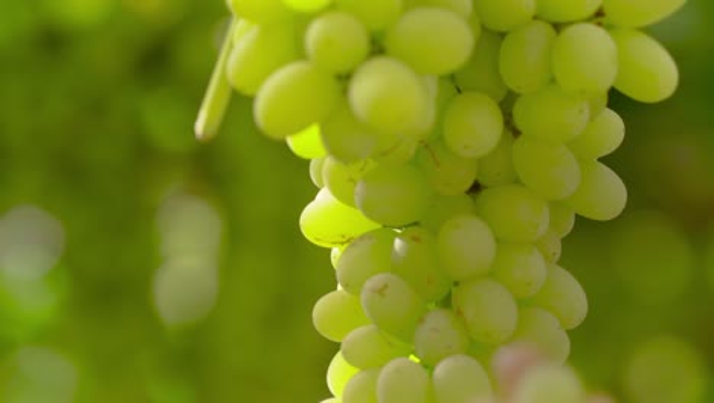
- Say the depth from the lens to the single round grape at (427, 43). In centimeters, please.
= 49.0
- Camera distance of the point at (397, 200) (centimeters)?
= 53.9
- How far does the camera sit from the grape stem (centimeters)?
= 52.0
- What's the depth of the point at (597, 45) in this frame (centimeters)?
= 51.5
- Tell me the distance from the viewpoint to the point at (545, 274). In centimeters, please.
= 56.0
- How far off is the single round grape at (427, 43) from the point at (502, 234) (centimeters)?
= 8.4
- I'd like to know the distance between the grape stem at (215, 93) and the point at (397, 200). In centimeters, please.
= 5.7
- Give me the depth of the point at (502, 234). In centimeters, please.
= 55.6
